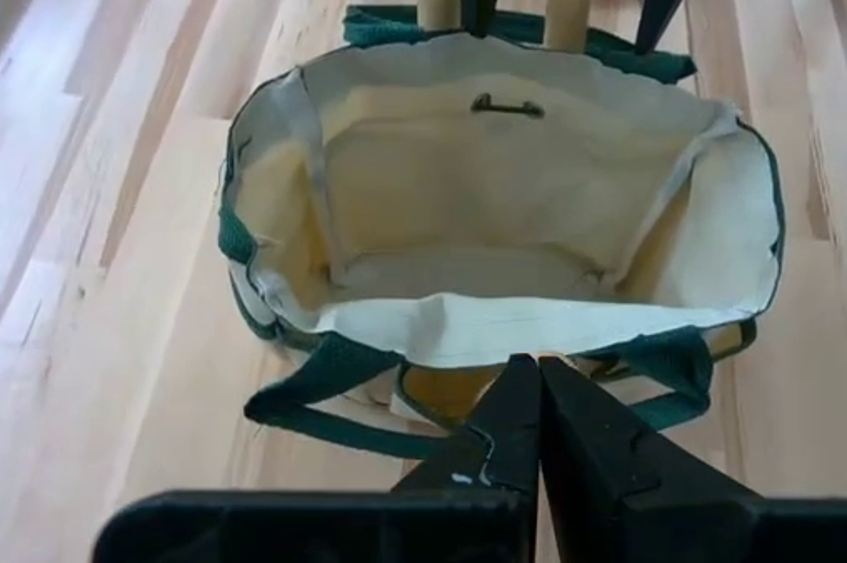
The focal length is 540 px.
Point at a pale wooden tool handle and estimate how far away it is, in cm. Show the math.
Pixel: (562, 42)
Edge pixels: (545, 20), (588, 23)
Size in the image = sqrt((588 - 545)**2 + (23 - 20)**2) = 43 px
True size ~ 1.7 cm
Distance = focal length * true size / size in the image = 540 * 1.7 / 43 = 21.3 cm
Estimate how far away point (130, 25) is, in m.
0.372
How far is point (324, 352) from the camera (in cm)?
16.1
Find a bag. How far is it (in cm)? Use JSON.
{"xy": [496, 202], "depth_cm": 28.6}
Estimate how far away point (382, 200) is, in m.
0.269
